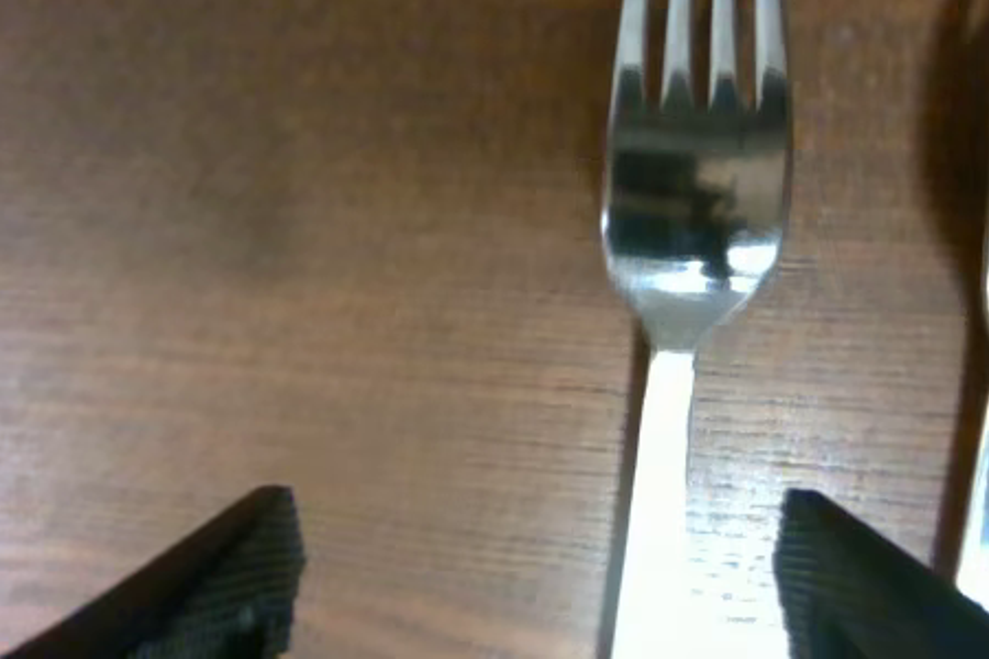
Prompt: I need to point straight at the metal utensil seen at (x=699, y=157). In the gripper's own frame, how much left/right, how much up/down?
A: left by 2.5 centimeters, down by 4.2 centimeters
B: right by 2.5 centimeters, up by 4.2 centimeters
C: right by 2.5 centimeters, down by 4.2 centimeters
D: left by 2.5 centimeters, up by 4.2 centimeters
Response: B

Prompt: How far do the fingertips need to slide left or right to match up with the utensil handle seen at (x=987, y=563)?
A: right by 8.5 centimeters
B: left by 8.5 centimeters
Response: A

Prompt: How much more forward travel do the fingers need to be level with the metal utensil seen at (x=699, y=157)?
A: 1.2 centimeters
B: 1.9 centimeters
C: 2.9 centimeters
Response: C

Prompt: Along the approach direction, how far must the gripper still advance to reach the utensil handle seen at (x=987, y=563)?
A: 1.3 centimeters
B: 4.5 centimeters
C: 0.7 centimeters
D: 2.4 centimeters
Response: D

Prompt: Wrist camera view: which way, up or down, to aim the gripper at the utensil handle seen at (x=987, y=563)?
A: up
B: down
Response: B

